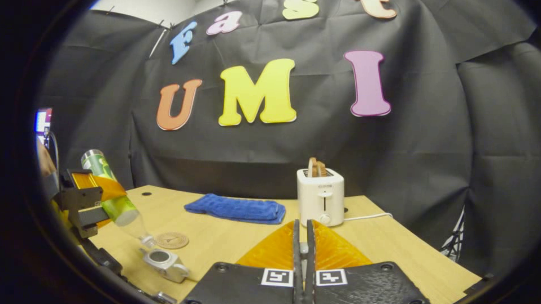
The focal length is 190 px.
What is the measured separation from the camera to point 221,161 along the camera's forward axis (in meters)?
0.777

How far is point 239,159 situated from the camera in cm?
75.6

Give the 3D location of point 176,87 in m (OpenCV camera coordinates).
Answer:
(-0.563, -0.398, 0.891)

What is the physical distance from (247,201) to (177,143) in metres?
0.493

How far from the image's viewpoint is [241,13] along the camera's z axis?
0.798m

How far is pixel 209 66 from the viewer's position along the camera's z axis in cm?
83.0

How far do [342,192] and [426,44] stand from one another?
73.6 cm

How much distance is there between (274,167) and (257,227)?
0.286m

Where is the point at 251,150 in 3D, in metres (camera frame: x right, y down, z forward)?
(-0.081, -0.007, 0.744)

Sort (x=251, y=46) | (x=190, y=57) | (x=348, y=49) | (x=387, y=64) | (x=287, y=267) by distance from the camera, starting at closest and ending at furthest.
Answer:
(x=287, y=267)
(x=387, y=64)
(x=348, y=49)
(x=251, y=46)
(x=190, y=57)

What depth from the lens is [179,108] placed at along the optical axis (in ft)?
2.849

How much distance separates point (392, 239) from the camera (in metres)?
0.315

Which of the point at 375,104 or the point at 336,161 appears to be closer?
the point at 375,104

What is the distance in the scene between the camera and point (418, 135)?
48.4 centimetres

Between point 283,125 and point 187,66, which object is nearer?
point 283,125

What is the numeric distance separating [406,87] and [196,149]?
941 mm

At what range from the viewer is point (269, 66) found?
2.362 ft

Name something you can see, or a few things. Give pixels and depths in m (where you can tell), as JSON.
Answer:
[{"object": "white toaster", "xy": [320, 195], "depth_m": 0.445}, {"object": "bottle", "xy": [121, 210]}, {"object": "folded blue cloth", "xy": [235, 208], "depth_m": 0.615}, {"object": "wooden table", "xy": [405, 255], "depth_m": 0.239}, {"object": "teapot", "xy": [165, 262]}, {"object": "coaster", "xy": [170, 240], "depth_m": 0.383}]
